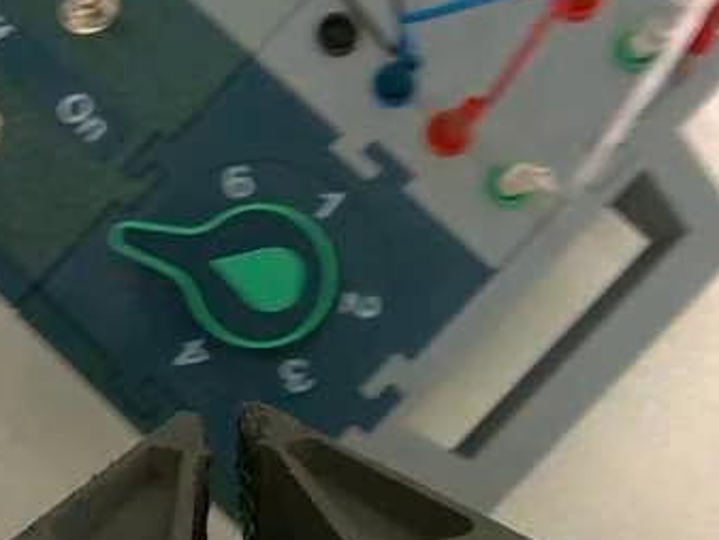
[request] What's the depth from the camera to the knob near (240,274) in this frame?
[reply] 25.5cm
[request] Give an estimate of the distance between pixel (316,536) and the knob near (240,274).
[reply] 16.4cm
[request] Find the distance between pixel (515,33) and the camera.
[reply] 29.0cm
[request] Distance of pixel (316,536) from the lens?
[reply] 9.7cm
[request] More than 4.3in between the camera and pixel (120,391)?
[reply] yep
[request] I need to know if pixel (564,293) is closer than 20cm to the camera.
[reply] nope
